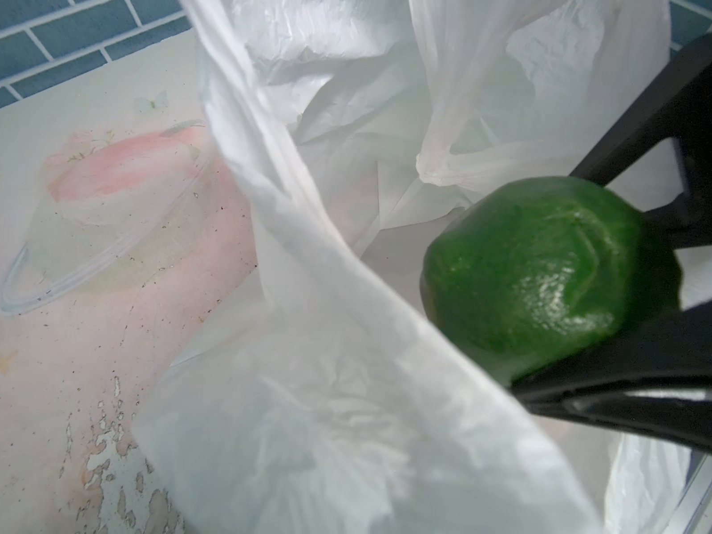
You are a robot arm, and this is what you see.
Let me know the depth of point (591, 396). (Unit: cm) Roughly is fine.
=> 7
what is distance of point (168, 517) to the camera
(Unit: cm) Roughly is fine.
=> 21
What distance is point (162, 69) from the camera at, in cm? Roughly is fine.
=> 44
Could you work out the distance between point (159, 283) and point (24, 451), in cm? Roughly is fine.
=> 15
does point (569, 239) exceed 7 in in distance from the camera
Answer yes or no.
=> no
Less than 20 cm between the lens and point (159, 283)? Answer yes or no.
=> no
